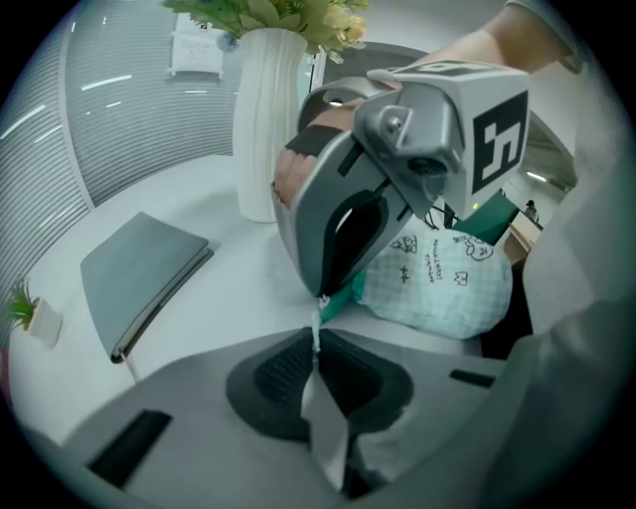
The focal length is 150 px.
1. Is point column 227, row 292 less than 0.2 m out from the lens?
Yep
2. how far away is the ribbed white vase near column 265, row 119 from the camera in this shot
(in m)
~0.120 m
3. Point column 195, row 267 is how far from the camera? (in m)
~0.130 m
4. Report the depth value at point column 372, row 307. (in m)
~0.117 m
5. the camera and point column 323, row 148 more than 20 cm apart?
Nope
